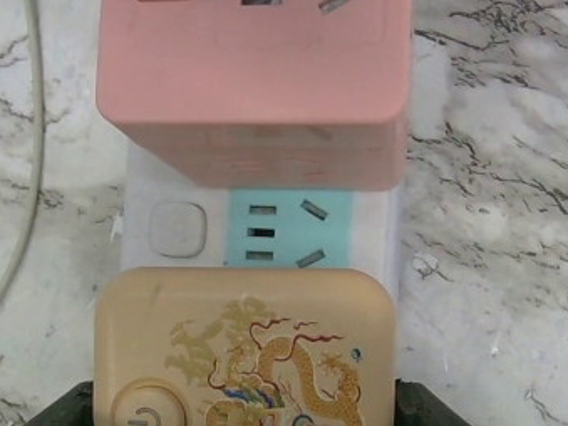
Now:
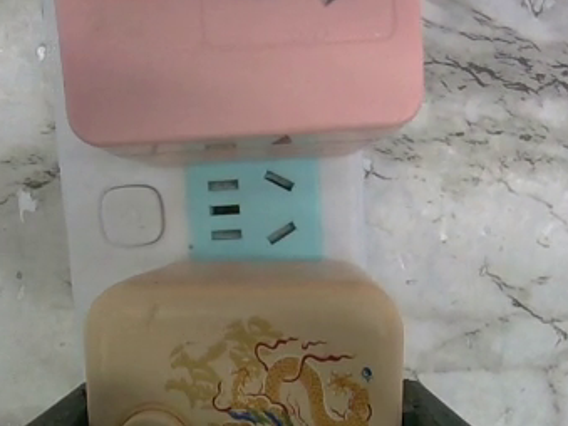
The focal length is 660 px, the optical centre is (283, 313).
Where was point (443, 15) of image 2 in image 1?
[537, 140]
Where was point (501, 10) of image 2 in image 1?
out of view
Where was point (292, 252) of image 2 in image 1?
hidden
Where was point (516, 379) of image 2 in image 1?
out of view
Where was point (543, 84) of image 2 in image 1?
out of view
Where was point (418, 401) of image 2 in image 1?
on the gripper
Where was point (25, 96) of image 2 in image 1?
hidden
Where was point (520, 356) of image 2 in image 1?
out of view
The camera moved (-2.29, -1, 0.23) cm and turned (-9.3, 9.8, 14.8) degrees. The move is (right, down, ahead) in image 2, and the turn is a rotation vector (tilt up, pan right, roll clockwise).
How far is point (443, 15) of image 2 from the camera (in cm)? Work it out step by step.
Same point in image 1: (537, 140)
Lens distortion: small
With the camera's turn undone = (537, 140) rotated by (9.3, -9.8, -14.8) degrees = (361, -16)
Parallax in x = 361 − 443 = -82 px
Pixels from centre = 361 − 283 = 78 px
Depth = (focal length × move right − pixels from centre × move ahead) ÷ parallax = (660 × (-2.29) − 78 × 0.23) ÷ (-82) = (-1511.4 − 17.94) ÷ (-82) = -1529.34 ÷ (-82) = 18.7 cm
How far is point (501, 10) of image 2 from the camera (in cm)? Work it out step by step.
Same point in image 1: out of view, so can't triangulate
Depth ≈ 18.7 cm
